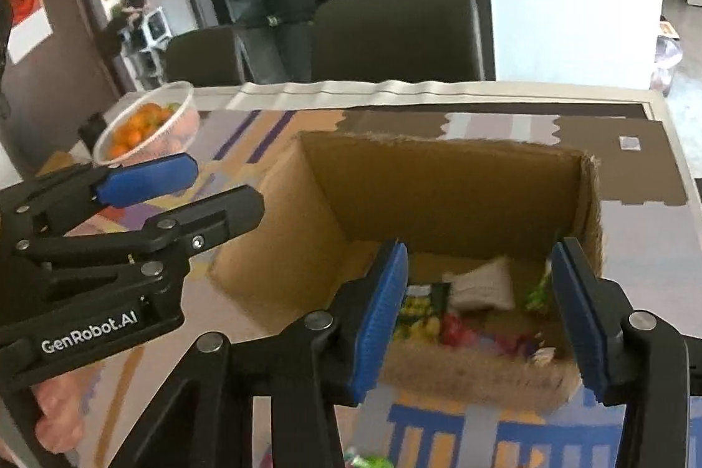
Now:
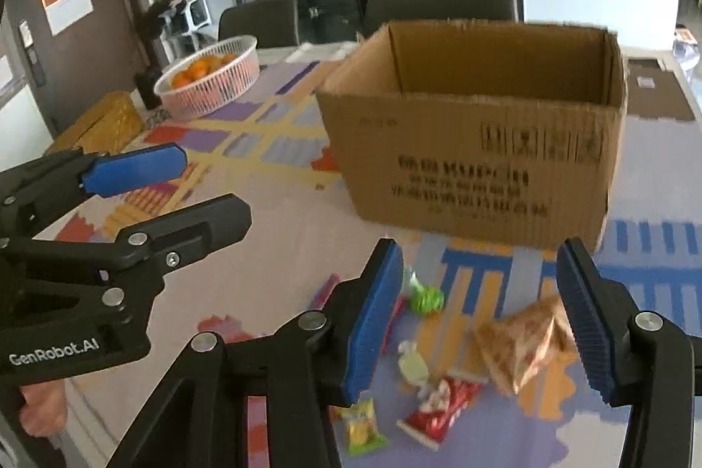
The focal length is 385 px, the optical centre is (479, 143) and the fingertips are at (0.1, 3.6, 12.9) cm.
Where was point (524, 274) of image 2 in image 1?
[477, 437]
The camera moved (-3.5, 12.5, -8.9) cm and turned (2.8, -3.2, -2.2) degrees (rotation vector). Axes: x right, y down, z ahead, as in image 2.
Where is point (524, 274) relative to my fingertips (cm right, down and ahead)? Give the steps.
Same point in image 1: (477, 437)
Lens distortion: too large to triangulate
Depth: about 30.8 cm
Right of the camera: about 3.7 cm
Down from the camera: about 10.9 cm
Offset = (right, down, depth) - fingertips = (3.7, 10.9, 30.8) - (0.1, 3.6, 12.9) = (3.6, 7.3, 17.9) cm
Between the fingers? no
